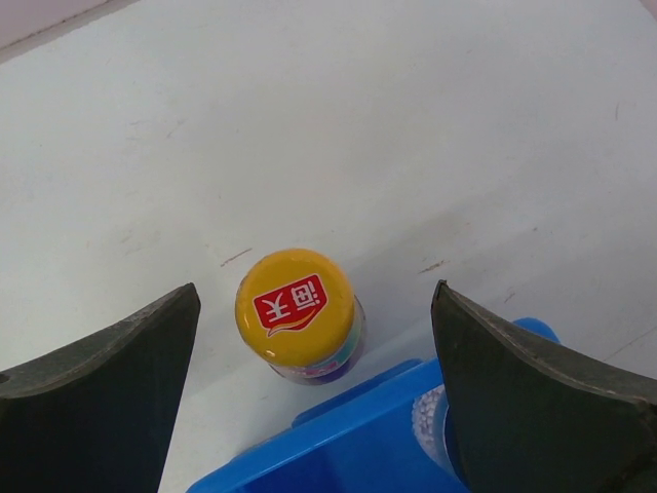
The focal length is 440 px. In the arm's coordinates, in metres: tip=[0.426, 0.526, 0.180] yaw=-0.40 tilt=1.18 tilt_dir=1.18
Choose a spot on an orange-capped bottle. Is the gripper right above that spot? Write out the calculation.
Orange-capped bottle: pixel (297, 305)
Spot straight below the gripper: (313, 296)
Gap right in the picture ≈ -0.002 m
Gap up in the picture ≈ -0.007 m
Picture right, in the arm's axes = (cos(yaw), sin(yaw)) = (cos(-0.40), sin(-0.40)) = (0.921, -0.389)
Picture up, in the arm's axes = (-sin(yaw), cos(yaw)) = (0.389, 0.921)
Move = gap right * picture right + gap up * picture up = -0.002 * (0.921, -0.389) + (-0.007) * (0.389, 0.921) = (-0.005, -0.006) m
Goal = tip + move = (0.426, 0.526) + (-0.005, -0.006) = (0.421, 0.520) m
Distance to move = sqrt((-0.005)^2 + (-0.006)^2) = 0.008 m
Lined up (within 0.02 m)? 0.008 < 0.02, so yes
